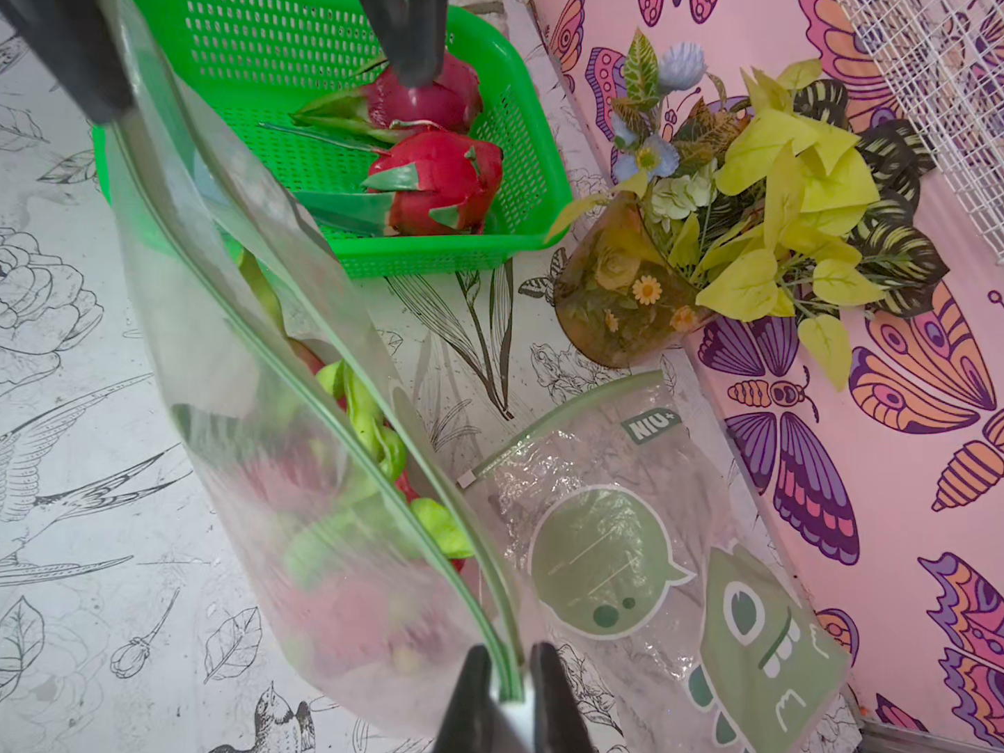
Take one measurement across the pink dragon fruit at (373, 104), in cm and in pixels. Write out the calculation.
Actual size ≈ 18.6 cm
Edges: (292, 115), (479, 90)
Size in pixels = √((479 - 292)² + (115 - 90)²) = 189 px
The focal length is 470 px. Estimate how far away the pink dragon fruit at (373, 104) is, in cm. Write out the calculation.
Depth = focal length × actual size / size in pixels = 470 × 18.6 / 189 = 46.3 cm
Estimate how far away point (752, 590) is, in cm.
38.2
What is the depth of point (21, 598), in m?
0.300
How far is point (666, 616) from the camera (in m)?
0.347
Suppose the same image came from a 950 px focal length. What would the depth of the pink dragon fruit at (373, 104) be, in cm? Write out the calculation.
Depth = focal length × actual size / size in pixels = 950 × 18.6 / 189 = 93.5 cm
